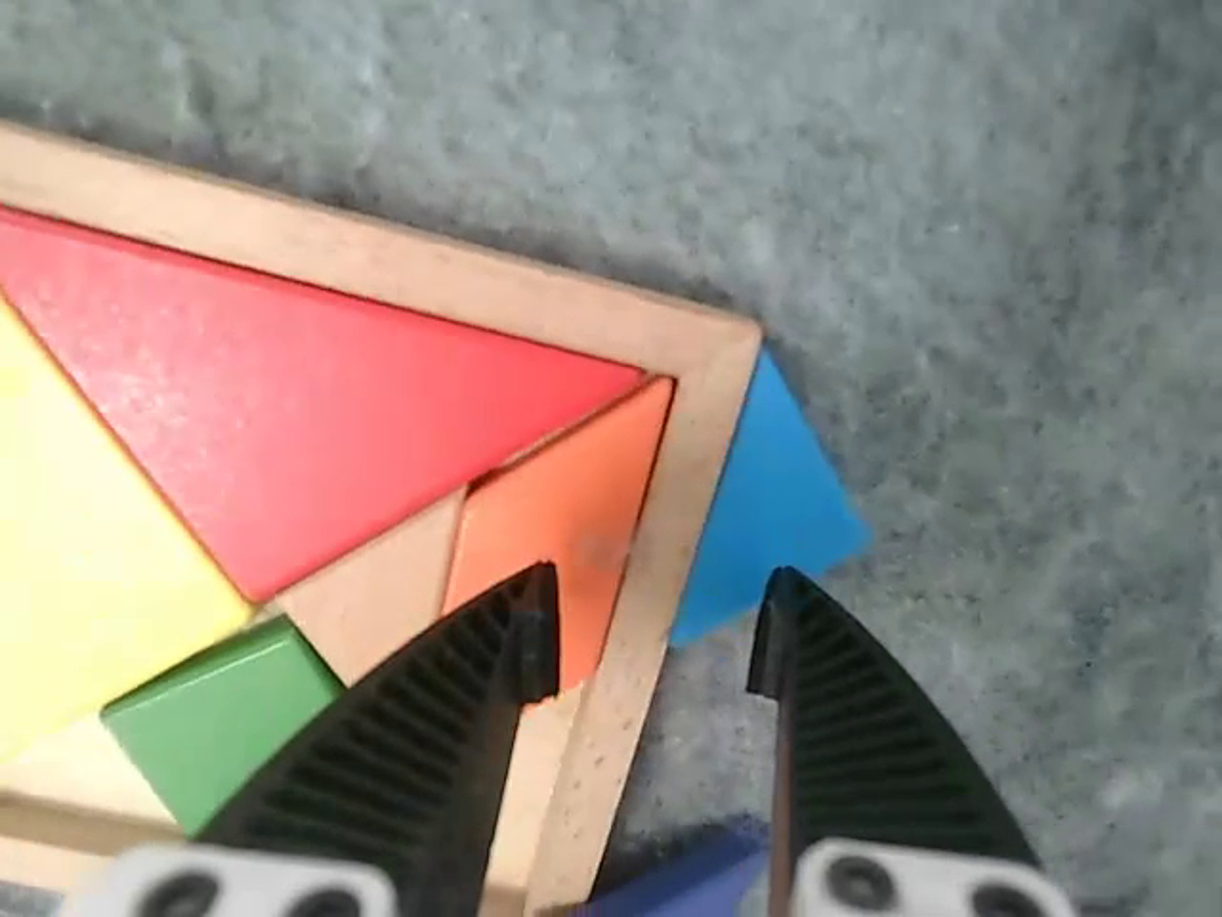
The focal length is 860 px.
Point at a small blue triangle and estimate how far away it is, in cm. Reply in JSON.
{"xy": [783, 511], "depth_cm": 13.1}
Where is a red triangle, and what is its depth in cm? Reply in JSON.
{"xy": [298, 415], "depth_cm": 12.4}
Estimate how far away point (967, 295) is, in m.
0.131
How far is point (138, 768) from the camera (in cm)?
14.1
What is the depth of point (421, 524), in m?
0.129
